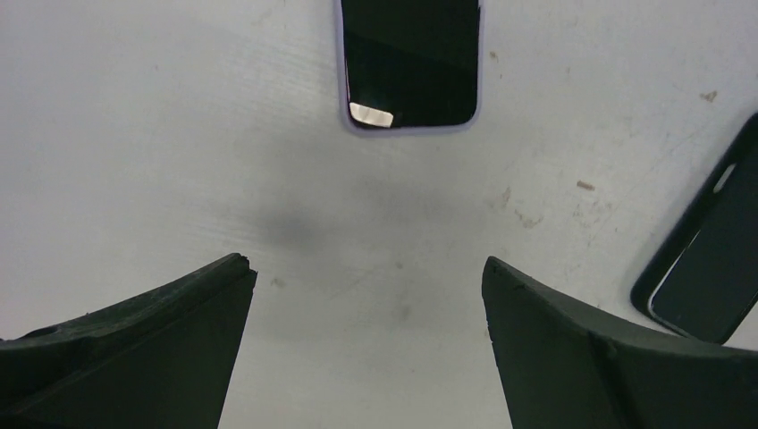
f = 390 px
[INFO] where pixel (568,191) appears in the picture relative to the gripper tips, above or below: Above.
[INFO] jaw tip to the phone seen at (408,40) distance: 5 in.
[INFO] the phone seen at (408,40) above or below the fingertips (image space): Above.
